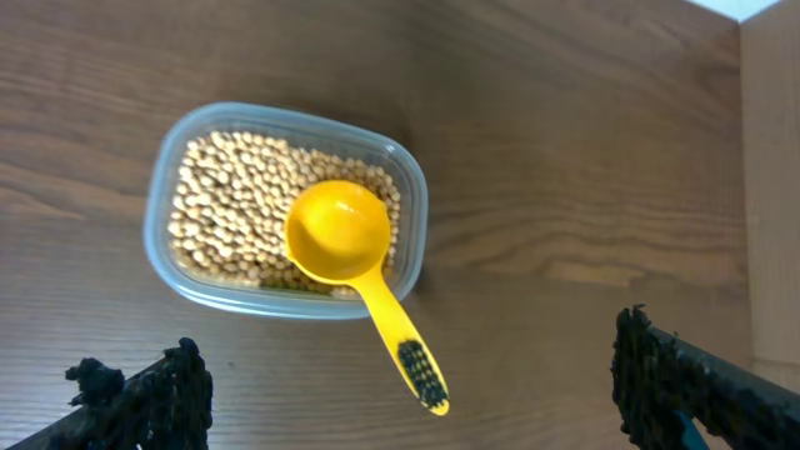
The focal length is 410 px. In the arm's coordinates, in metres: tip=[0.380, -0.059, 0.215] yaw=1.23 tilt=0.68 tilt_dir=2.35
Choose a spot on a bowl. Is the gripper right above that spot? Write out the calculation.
Bowl: at (309, 131)
Where the gripper would land: (308, 324)
Gap right in the picture ≈ -0.005 m
Gap up in the picture ≈ 0.117 m
Picture right, in the arm's axes = (cos(yaw), sin(yaw)) = (cos(1.23), sin(1.23)) = (0.334, 0.942)
Picture up, in the arm's axes = (-sin(yaw), cos(yaw)) = (-0.942, 0.334)
Move = gap right · picture right + gap up · picture up = -0.005 · (0.334, 0.942) + 0.117 · (-0.942, 0.334) = (-0.112, 0.034) m
Target = tip + move = (0.380, -0.059) + (-0.112, 0.034) = (0.268, -0.025) m
Distance to move = √((-0.112)² + 0.034²) = 0.117 m
Lined up (within 0.02 m)? 0.117 ≥ 0.02, so no
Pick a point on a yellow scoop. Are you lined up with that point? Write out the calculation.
Yellow scoop: at (338, 220)
Where the gripper would land: (308, 324)
Gap right in the picture ≈ 0.017 m
Gap up in the picture ≈ 0.063 m
Picture right, in the arm's axes = (cos(yaw), sin(yaw)) = (cos(1.23), sin(1.23)) = (0.334, 0.942)
Picture up, in the arm's axes = (-sin(yaw), cos(yaw)) = (-0.942, 0.334)
Move = gap right · picture right + gap up · picture up = 0.017 · (0.334, 0.942) + 0.063 · (-0.942, 0.334) = (-0.054, 0.037) m
Target = tip + move = (0.380, -0.059) + (-0.054, 0.037) = (0.326, -0.022) m
Distance to move = √((-0.054)² + 0.037²) = 0.065 m
Lined up (within 0.02 m)? 0.065 ≥ 0.02, so no
